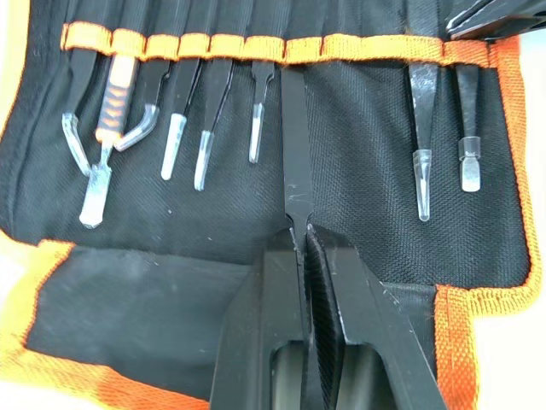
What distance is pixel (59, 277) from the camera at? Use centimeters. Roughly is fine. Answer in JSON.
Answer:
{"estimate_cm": 11}
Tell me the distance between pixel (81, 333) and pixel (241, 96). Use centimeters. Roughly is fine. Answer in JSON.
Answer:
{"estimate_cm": 10}
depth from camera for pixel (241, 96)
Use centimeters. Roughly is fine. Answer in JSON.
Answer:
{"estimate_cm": 13}
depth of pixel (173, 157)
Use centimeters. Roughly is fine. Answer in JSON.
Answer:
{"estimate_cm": 13}
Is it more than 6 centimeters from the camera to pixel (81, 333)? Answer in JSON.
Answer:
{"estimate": true}
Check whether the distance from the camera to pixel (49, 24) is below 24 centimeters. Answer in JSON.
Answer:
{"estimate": true}
